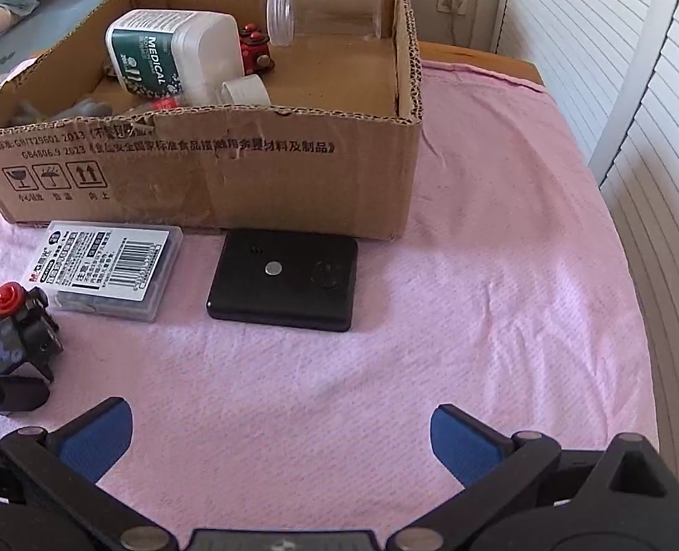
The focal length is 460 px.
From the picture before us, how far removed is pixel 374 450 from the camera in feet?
0.585

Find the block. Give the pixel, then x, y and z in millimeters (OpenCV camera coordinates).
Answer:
(8,335), at (-148, 26, 169)

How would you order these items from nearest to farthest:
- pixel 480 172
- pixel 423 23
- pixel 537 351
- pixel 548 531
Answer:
pixel 548 531
pixel 537 351
pixel 480 172
pixel 423 23

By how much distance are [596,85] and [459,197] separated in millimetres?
570

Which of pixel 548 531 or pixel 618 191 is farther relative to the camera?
pixel 618 191

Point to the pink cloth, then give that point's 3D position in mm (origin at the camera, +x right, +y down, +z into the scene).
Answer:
(455, 306), at (57, 15, 221)

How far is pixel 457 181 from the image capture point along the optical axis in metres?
0.279

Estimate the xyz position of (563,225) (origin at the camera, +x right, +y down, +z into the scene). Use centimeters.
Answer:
(13.5, -3.0, 25.6)

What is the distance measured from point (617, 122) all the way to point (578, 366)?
0.477 m

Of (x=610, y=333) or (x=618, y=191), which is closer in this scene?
(x=610, y=333)

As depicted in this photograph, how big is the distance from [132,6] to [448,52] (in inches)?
11.69

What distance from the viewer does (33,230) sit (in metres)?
0.245

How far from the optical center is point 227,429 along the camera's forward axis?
18.0 cm

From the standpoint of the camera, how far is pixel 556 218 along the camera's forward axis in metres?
0.260

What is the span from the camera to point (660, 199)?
1.425 feet

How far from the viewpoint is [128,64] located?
263mm

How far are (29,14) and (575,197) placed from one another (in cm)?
107.7

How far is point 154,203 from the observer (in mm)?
226

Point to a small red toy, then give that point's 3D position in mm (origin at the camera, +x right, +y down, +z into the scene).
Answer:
[254,47], at (-57, -165, 303)

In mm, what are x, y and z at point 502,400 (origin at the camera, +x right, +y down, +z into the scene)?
(73, 54, 192)
